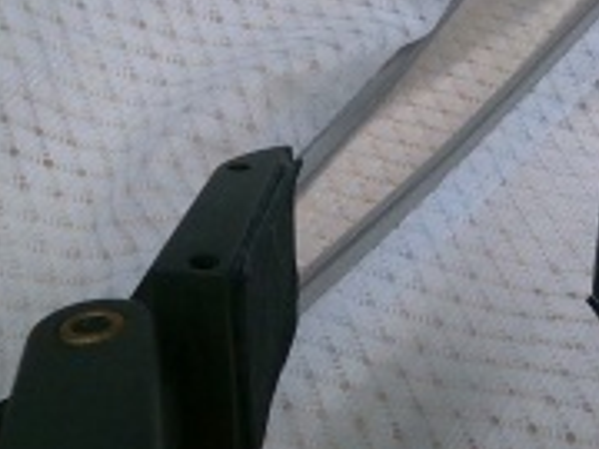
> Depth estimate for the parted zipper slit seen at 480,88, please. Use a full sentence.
The estimated depth of the parted zipper slit seen at 480,88 from the camera is 17.1 cm.
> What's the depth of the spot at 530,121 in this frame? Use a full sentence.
Relative to the camera, the spot at 530,121 sits at a depth of 16.2 cm.
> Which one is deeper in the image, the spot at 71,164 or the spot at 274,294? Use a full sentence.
Between the spot at 274,294 and the spot at 71,164, the more distant from the lens is the spot at 71,164.
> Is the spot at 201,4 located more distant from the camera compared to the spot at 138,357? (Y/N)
Y
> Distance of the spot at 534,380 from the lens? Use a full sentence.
From the viewpoint of this photo, the spot at 534,380 is 13.5 cm away.
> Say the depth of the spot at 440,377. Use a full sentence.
Along the camera's viewing axis, the spot at 440,377 is 13.6 cm out.
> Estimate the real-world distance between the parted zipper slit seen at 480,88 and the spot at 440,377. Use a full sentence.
The distance from the parted zipper slit seen at 480,88 to the spot at 440,377 is 7.3 cm.
